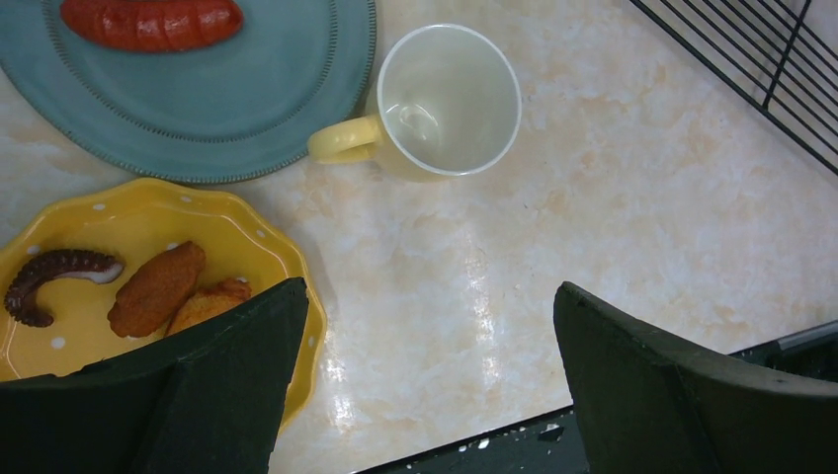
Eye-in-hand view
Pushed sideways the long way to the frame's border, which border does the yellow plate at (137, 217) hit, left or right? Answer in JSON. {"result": "right"}
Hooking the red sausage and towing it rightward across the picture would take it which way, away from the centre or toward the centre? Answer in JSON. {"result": "toward the centre"}
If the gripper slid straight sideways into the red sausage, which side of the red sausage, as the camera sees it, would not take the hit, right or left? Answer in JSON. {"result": "left"}
